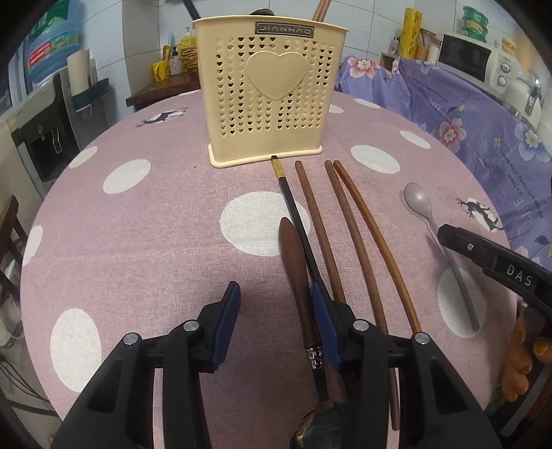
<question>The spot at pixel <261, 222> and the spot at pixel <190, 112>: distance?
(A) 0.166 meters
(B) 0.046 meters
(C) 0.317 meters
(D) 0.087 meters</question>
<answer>C</answer>
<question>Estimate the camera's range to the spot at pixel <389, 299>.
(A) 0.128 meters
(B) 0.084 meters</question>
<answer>A</answer>
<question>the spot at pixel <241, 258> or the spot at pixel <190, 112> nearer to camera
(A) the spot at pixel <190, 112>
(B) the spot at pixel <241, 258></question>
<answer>B</answer>
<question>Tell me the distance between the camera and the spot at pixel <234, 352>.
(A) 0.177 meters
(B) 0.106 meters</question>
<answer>B</answer>
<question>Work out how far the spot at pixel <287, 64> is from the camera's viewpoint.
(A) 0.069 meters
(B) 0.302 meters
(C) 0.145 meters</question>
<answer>C</answer>
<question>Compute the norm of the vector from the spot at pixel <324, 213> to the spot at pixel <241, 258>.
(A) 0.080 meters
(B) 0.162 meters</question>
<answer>A</answer>
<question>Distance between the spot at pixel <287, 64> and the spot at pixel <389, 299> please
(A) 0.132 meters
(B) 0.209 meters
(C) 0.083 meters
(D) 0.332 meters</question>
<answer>B</answer>
